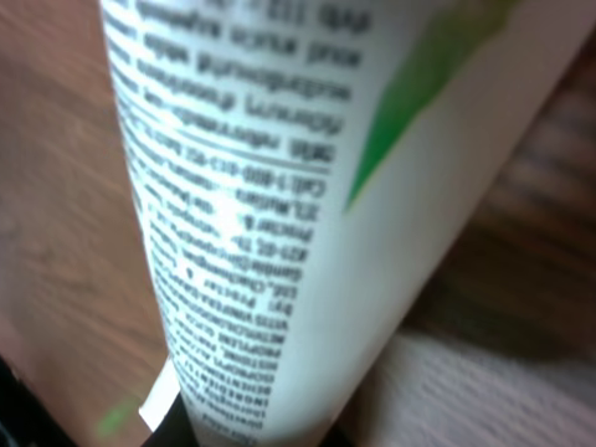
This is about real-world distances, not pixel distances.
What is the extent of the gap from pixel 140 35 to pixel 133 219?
99 mm

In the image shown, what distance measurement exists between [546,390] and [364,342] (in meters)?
0.043

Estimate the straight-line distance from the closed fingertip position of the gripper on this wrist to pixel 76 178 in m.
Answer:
0.105

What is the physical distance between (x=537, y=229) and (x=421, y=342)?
0.036 meters

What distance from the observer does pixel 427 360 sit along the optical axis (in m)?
0.095

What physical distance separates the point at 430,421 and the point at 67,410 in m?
0.268

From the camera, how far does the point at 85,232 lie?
159 millimetres

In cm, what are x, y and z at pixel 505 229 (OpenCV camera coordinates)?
(3.7, 0.1, 7.6)

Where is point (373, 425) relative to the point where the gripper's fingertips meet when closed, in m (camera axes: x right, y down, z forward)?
(0.030, 0.021, 0.018)

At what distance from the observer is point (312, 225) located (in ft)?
0.174

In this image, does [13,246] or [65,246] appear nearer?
[65,246]

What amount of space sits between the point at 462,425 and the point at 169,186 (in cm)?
8.7

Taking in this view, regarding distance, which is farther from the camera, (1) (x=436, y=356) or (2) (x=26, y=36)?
(2) (x=26, y=36)

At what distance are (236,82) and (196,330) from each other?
40 mm

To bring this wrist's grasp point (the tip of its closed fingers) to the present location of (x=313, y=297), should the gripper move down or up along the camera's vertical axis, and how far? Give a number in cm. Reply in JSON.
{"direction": "up", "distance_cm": 2.4}

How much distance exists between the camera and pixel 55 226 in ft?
0.562

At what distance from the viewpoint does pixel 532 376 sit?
0.275 ft

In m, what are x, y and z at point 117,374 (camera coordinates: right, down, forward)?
(-0.091, 0.076, 0.195)

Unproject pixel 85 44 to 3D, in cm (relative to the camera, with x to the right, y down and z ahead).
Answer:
(-6.5, -5.5, 11.6)

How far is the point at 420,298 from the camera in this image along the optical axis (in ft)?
0.296

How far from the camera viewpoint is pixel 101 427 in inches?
9.46

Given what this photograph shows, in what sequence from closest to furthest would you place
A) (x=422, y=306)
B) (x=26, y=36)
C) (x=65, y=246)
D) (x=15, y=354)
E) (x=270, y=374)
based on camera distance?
(x=270, y=374) → (x=422, y=306) → (x=26, y=36) → (x=65, y=246) → (x=15, y=354)

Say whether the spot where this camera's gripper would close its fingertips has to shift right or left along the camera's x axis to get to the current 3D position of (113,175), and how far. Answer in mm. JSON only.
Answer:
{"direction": "left", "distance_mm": 54}

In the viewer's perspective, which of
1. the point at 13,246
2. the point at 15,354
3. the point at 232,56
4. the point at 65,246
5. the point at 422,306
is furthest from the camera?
the point at 15,354

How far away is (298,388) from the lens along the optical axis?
0.068 meters

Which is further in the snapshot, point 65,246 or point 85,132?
point 65,246

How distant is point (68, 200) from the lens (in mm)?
156
